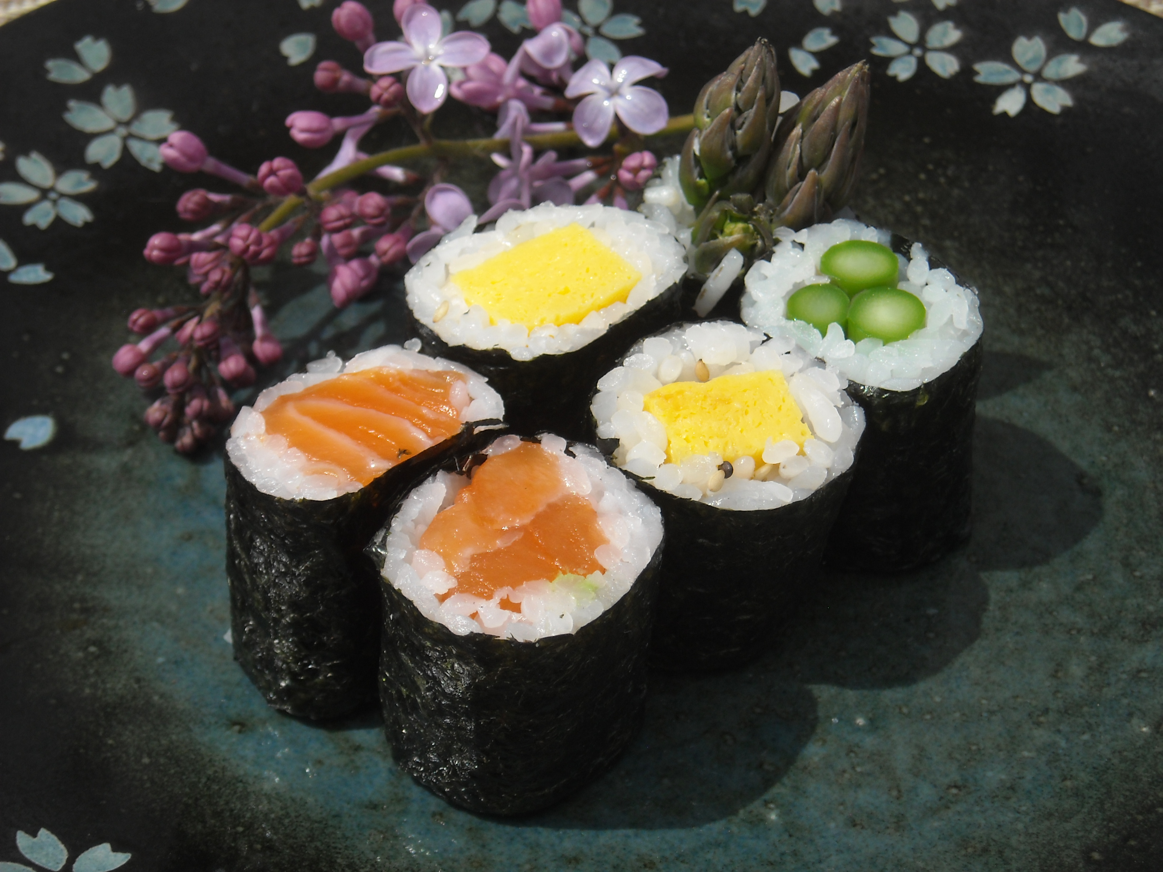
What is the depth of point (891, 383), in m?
0.343
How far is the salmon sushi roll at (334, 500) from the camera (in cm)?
33.6
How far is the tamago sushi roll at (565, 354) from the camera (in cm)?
36.2
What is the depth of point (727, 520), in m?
0.332
